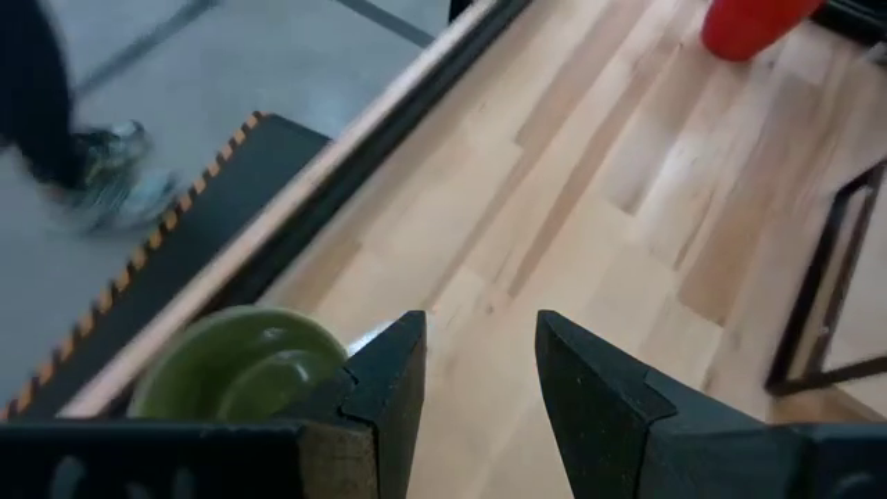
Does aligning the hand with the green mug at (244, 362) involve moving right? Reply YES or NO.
NO
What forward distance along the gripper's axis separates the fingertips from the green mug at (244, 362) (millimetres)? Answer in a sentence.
The fingertips would draw level with the green mug at (244, 362) after a forward move of 125 mm.
